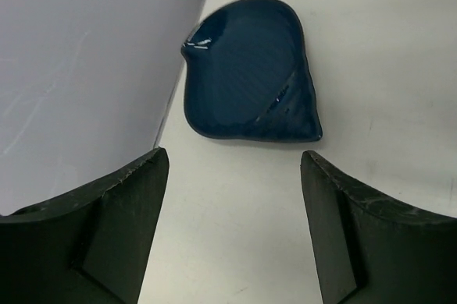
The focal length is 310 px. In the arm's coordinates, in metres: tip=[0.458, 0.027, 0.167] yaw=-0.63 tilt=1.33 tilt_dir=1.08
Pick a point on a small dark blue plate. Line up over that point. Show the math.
Small dark blue plate: at (251, 88)
Where the gripper would land: (321, 200)
Offset right in the picture ~ -0.053 m
Offset up in the picture ~ 0.112 m
Picture right, in the arm's axes = (cos(yaw), sin(yaw)) = (cos(-0.63), sin(-0.63)) = (0.808, -0.589)
Picture up, in the arm's axes = (-sin(yaw), cos(yaw)) = (0.589, 0.808)
Move = offset right * picture right + offset up * picture up = -0.053 * (0.808, -0.589) + 0.112 * (0.589, 0.808) = (0.023, 0.122) m
New position = tip + move = (0.458, 0.027) + (0.023, 0.122) = (0.481, 0.149) m
Length of the move = sqrt(0.023**2 + 0.122**2) = 0.124 m
Already lined up (within 0.02 m)? 0.124 >= 0.02, so no
